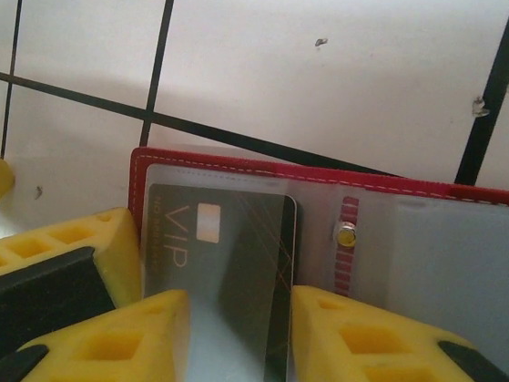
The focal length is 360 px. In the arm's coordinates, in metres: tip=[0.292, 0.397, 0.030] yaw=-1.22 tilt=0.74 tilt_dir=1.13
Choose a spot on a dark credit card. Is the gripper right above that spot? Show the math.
Dark credit card: at (223, 252)
Where the gripper would land: (259, 296)
Offset right in the picture ≈ -0.011 m
Offset up in the picture ≈ 0.011 m
Picture right, in the arm's axes = (cos(yaw), sin(yaw)) = (cos(-1.22), sin(-1.22)) = (0.344, -0.939)
Picture up, in the arm's axes = (-sin(yaw), cos(yaw)) = (0.939, 0.344)
Move = offset right × picture right + offset up × picture up = -0.011 × (0.344, -0.939) + 0.011 × (0.939, 0.344) = (0.007, 0.014) m
Goal = tip + move = (0.292, 0.397) + (0.007, 0.014) = (0.299, 0.411) m
Distance to move = √(0.007² + 0.014²) = 0.016 m
Lined up (within 0.02 m)? 0.016 < 0.02, so yes
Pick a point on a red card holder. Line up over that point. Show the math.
Red card holder: at (450, 190)
Where the gripper would land: (259, 296)
Offset right in the picture ≈ 0.048 m
Offset up in the picture ≈ 0.029 m
Picture right, in the arm's axes = (cos(yaw), sin(yaw)) = (cos(-1.22), sin(-1.22)) = (0.344, -0.939)
Picture up, in the arm's axes = (-sin(yaw), cos(yaw)) = (0.939, 0.344)
Move = offset right × picture right + offset up × picture up = 0.048 × (0.344, -0.939) + 0.029 × (0.939, 0.344) = (0.044, -0.035) m
Goal = tip + move = (0.292, 0.397) + (0.044, -0.035) = (0.336, 0.362) m
Distance to move = √(0.044² + (-0.035)²) = 0.056 m
Lined up before moving (within 0.02 m)? 0.056 ≥ 0.02, so no
